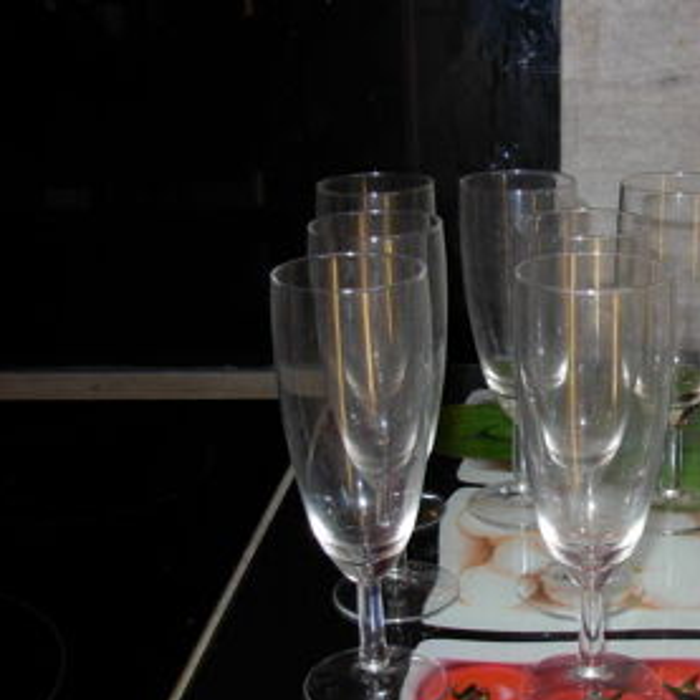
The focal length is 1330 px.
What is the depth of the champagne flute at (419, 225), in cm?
68.6
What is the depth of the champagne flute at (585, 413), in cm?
59.5
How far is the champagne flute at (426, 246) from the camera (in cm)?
59.6
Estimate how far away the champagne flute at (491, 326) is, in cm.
68.4
